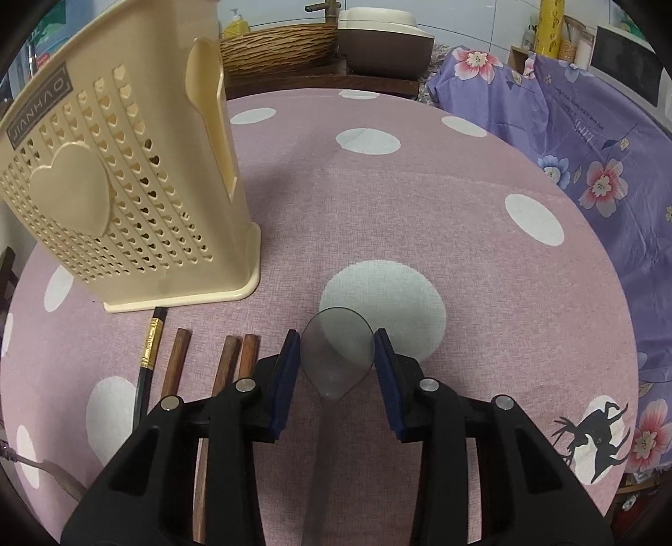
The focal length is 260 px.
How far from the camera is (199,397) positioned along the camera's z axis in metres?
0.111

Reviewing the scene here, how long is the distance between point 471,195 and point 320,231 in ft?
0.462

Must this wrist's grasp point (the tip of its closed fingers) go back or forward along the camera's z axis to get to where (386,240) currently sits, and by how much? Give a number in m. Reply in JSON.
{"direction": "forward", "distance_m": 0.041}

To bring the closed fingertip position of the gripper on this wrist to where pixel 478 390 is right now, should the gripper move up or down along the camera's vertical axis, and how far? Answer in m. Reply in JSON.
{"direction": "down", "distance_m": 0.027}

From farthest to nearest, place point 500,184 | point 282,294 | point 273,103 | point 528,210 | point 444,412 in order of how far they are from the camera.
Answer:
point 273,103, point 500,184, point 528,210, point 282,294, point 444,412

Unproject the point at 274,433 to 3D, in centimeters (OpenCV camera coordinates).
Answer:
(-1.8, 4.8, 6.4)

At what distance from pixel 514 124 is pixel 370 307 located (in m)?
0.650

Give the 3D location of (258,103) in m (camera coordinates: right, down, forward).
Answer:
(-0.135, -0.286, 0.361)

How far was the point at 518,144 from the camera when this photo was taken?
1.521 ft

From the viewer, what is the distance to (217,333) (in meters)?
0.133

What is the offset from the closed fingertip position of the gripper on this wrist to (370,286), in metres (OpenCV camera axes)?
(0.018, -0.027, 0.021)

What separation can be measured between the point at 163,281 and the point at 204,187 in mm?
70

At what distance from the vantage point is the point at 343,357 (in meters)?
0.115

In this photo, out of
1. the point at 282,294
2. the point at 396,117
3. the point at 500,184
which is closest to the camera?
the point at 282,294

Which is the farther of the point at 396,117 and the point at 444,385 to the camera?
the point at 396,117

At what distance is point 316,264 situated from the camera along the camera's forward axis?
0.160 m

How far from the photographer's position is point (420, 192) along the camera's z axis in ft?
0.665

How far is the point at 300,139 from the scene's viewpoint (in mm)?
264

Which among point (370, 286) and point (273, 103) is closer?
point (370, 286)

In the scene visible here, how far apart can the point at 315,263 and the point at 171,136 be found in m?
0.113

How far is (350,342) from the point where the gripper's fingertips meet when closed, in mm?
13

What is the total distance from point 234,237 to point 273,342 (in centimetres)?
5.8

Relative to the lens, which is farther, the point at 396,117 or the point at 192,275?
the point at 396,117

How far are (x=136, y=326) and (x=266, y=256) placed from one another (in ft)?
0.346

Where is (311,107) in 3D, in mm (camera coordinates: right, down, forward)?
(-37, -246, 331)

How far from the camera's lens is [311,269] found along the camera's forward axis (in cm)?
15.8

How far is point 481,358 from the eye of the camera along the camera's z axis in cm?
12.1
